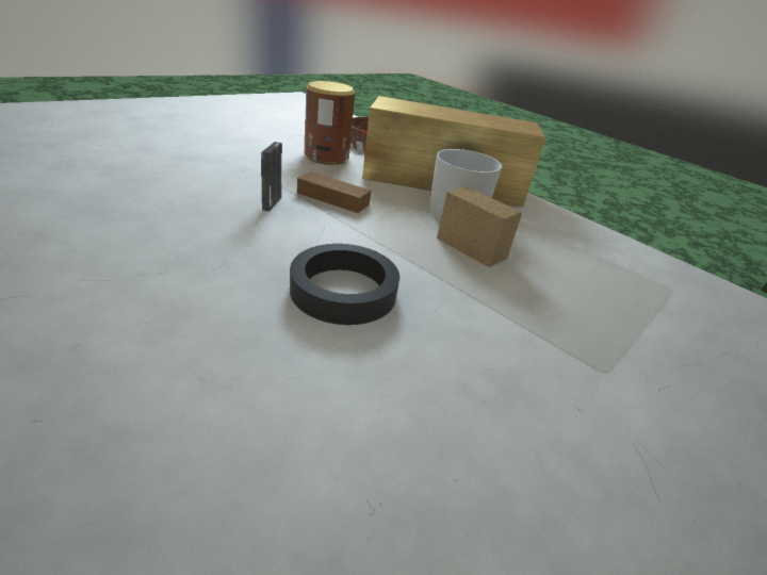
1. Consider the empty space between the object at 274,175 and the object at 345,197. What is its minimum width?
2.7 cm
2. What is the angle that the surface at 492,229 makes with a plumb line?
0 deg
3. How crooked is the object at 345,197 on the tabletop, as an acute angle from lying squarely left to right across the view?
26 deg
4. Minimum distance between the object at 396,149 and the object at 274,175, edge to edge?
14.5 cm
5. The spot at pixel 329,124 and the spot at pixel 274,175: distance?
17.9 cm
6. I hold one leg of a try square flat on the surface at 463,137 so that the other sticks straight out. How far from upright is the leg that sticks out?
90 deg
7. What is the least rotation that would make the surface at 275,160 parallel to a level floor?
90 deg
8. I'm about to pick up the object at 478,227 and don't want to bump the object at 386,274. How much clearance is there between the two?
11.6 cm
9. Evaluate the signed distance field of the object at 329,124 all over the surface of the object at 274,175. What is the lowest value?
14.7 cm
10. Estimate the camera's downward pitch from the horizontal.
34 deg
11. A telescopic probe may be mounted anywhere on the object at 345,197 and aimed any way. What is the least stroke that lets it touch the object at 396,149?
7.9 cm
